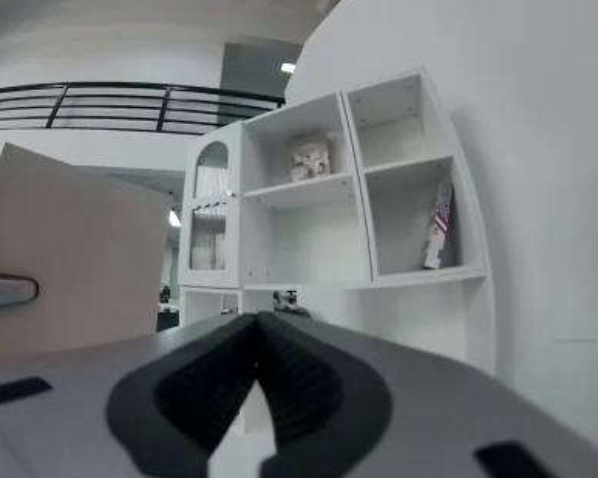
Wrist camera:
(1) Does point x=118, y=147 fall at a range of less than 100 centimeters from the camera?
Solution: no
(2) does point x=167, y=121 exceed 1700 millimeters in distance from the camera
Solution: yes
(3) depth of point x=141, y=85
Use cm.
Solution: 211.9
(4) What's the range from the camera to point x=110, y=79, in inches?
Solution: 80.9
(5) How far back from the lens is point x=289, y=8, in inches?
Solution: 129.4
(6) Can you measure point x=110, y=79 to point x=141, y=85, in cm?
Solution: 60.5
